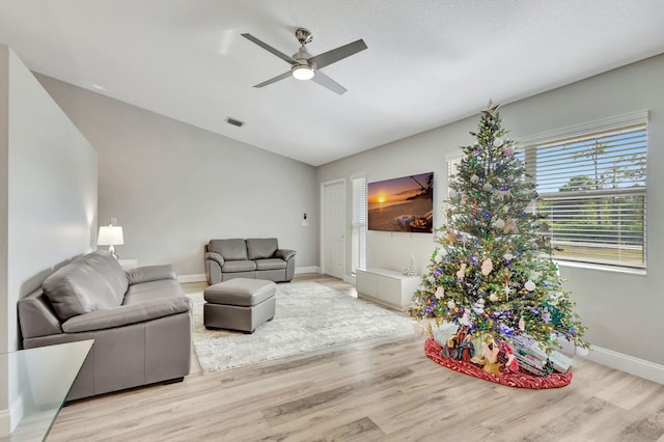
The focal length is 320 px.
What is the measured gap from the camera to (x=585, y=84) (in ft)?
9.84

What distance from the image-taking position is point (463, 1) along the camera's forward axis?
2.25m

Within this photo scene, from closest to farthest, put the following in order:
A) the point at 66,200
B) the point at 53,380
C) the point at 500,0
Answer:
the point at 53,380
the point at 500,0
the point at 66,200

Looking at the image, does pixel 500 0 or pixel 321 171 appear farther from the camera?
pixel 321 171

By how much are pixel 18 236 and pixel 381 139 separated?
4.61 metres

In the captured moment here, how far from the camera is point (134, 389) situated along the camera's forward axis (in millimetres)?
2434

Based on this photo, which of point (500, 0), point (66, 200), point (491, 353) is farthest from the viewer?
point (66, 200)

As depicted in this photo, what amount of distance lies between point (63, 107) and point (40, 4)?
8.91ft

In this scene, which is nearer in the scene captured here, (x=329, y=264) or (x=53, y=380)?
(x=53, y=380)

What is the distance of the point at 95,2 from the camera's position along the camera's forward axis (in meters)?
3.08

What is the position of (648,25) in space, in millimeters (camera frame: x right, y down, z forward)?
(2228, -1375, 2258)

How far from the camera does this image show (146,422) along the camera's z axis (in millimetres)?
2035

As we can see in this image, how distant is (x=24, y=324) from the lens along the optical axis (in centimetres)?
206

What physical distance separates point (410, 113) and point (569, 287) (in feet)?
8.74

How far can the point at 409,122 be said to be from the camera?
454cm

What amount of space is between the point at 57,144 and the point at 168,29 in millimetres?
1567

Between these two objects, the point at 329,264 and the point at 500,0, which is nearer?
the point at 500,0

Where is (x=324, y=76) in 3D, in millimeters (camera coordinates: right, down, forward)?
(-69, -1291, 2865)

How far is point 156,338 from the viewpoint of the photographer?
8.00ft

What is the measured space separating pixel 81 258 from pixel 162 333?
5.09 ft

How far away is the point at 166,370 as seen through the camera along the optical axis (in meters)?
2.48

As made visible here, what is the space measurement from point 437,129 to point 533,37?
6.83 ft

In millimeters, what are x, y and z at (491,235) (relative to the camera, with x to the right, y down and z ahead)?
(1395, 123, 2812)
